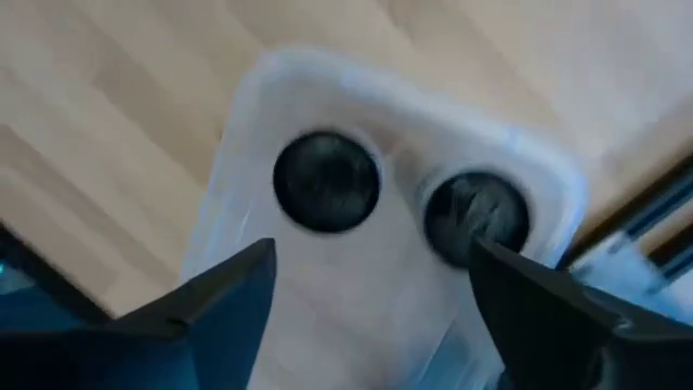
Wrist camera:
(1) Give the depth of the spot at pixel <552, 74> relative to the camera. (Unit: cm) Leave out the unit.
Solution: 30.4
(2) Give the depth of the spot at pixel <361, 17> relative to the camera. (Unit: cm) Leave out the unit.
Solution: 30.4
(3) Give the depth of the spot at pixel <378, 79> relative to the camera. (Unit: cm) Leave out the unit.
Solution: 31.4
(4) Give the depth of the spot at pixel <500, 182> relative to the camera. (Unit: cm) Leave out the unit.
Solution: 32.8
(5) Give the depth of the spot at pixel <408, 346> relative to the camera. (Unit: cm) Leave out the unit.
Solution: 37.2
